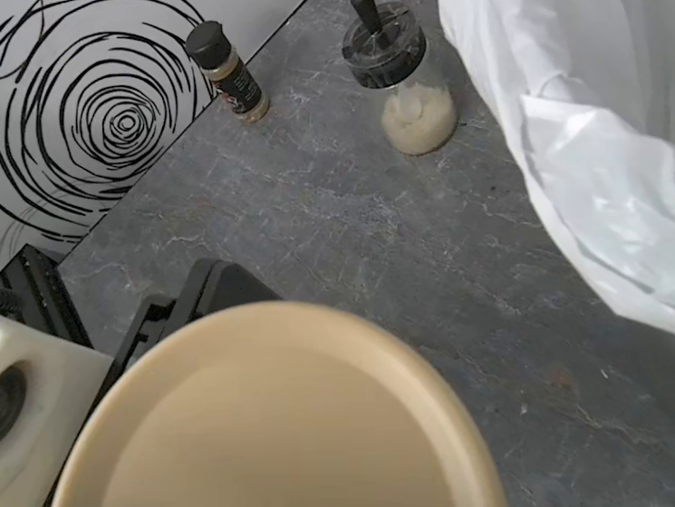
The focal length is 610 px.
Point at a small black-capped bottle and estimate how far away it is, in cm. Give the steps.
Position in the image: (206, 47)
Edge pixels: (196, 26), (255, 120)
Apparent size = sqrt((255 - 196)^2 + (120 - 26)^2) = 111 px
Physical size ≈ 10.9 cm
Depth = focal length * physical size / apparent size = 610 * 10.9 / 111 = 59.9 cm
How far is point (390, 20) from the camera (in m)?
0.46
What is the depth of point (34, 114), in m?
0.68
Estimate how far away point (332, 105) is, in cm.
61.2
